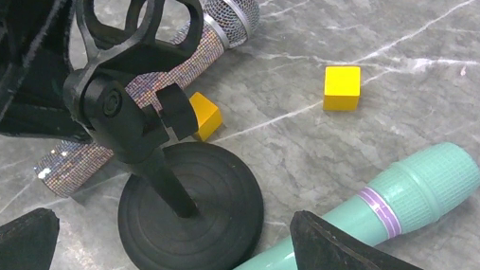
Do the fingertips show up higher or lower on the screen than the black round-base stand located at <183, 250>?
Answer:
Higher
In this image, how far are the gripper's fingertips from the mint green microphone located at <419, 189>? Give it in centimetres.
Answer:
18.4 centimetres
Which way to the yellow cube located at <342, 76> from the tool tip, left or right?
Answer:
Right
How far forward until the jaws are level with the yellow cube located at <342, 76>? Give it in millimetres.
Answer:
172 millimetres
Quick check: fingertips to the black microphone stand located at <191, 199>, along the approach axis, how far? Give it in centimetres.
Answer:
9.3 centimetres
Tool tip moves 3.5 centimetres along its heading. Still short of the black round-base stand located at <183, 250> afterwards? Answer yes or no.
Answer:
Yes
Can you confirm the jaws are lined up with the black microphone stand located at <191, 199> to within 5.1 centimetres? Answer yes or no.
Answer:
No
